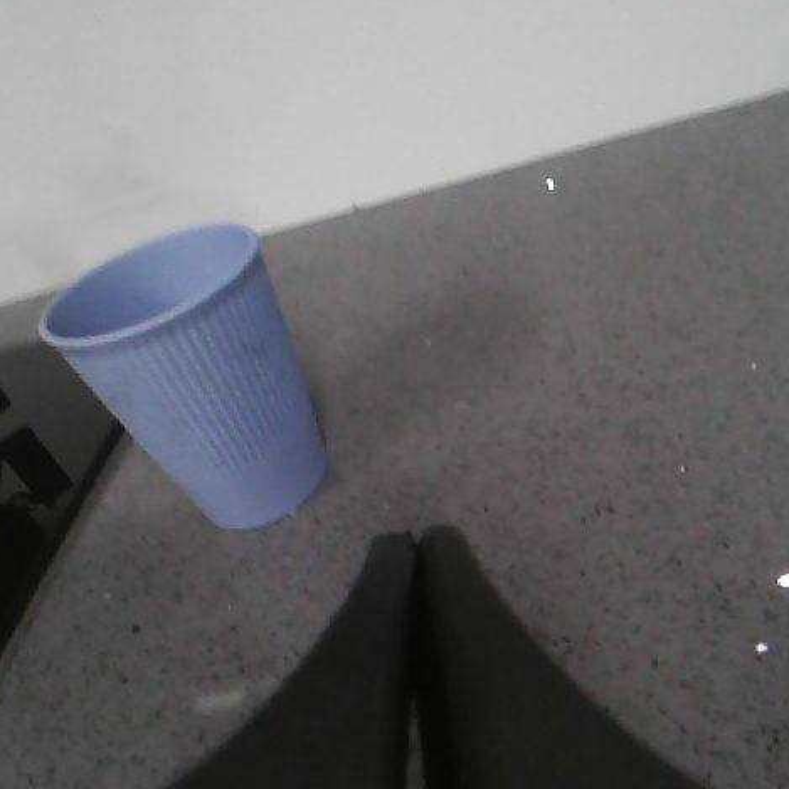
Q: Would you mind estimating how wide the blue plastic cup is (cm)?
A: 7.0 centimeters
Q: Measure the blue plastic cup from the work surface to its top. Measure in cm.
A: 10.6 centimeters
